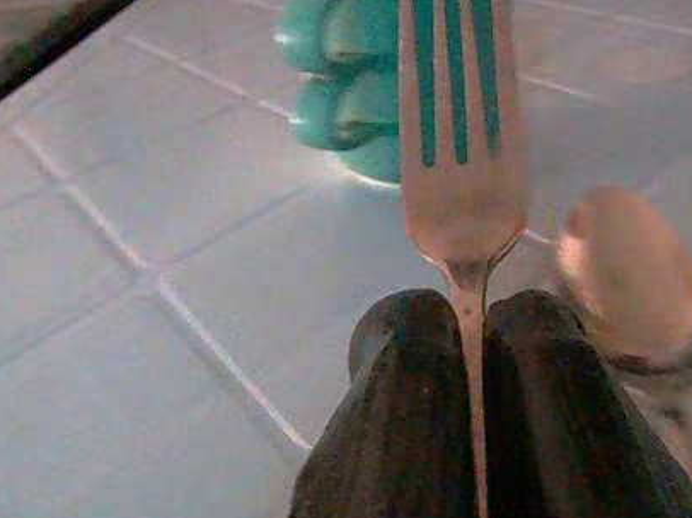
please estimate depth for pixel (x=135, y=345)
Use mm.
211 millimetres.

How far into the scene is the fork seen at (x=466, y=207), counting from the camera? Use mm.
119 millimetres.

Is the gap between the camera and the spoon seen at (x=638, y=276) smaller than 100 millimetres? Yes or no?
No.

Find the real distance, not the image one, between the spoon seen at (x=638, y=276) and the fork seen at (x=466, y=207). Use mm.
75 millimetres.

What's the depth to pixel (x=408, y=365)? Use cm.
7.3 centimetres.

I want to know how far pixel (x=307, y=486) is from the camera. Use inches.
2.6 inches.

